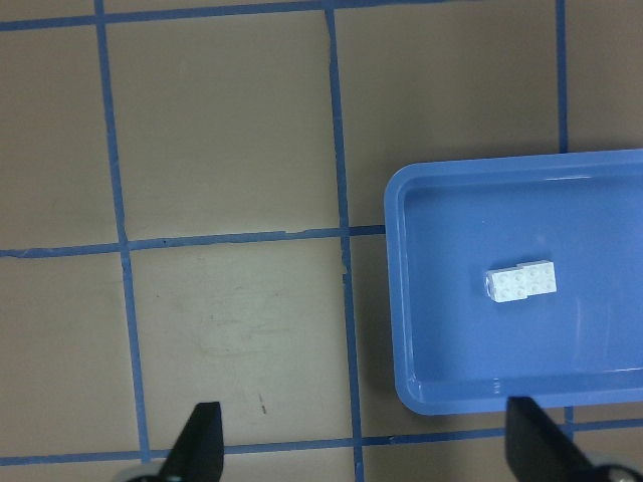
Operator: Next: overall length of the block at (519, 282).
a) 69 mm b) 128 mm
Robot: a
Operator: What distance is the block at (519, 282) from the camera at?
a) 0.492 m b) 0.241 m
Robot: a
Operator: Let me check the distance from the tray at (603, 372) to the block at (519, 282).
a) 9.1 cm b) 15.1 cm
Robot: b
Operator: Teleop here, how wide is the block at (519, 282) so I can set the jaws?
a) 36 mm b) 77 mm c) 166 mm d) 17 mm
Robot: a
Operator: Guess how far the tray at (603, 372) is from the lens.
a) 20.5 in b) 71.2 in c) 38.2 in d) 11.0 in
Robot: a
